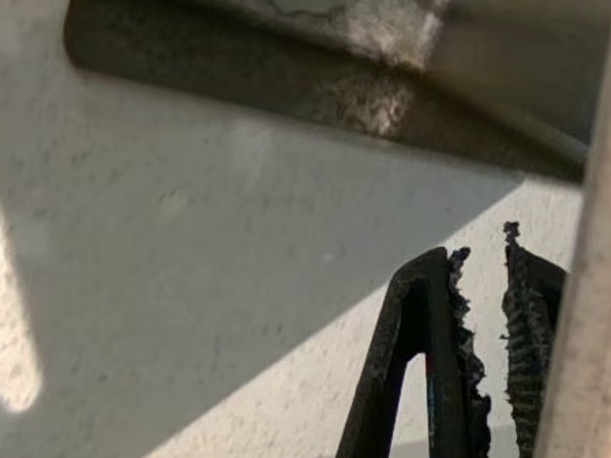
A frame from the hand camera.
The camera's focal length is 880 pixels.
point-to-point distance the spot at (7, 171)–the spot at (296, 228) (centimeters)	11.9
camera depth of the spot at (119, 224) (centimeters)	30.5
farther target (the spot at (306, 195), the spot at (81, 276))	spot at (306, 195)
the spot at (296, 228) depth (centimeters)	35.6
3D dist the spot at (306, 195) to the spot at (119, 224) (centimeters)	7.9
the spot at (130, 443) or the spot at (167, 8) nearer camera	spot at (130, 443)
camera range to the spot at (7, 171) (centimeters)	27.4
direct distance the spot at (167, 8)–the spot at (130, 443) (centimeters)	27.1
